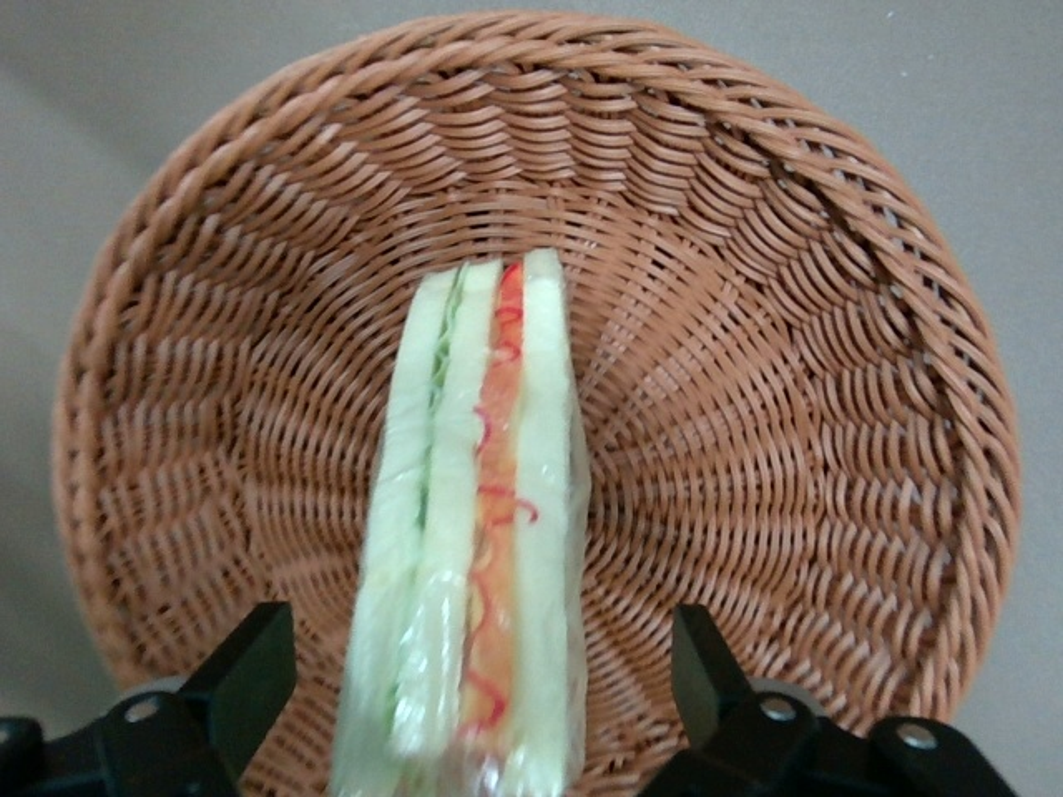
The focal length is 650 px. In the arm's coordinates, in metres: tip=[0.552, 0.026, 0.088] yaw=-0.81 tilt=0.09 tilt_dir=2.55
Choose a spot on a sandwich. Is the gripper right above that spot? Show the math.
Sandwich: pixel (472, 532)
Where the gripper would land: (488, 613)
Offset right in the image ≈ -0.002 m
Offset up in the image ≈ 0.025 m
Image right, in the arm's axes = (cos(yaw), sin(yaw)) = (cos(-0.81), sin(-0.81)) = (0.689, -0.724)
Image up, in the arm's axes = (-sin(yaw), cos(yaw)) = (0.724, 0.689)
Move = offset right * image right + offset up * image up = -0.002 * (0.689, -0.724) + 0.025 * (0.724, 0.689) = (0.017, 0.019) m
Goal = tip + move = (0.552, 0.026) + (0.017, 0.019) = (0.569, 0.045) m
Length of the move = sqrt(0.017^2 + 0.019^2) = 0.025 m
Lined up (within 0.02 m)? 0.025 >= 0.02, so no
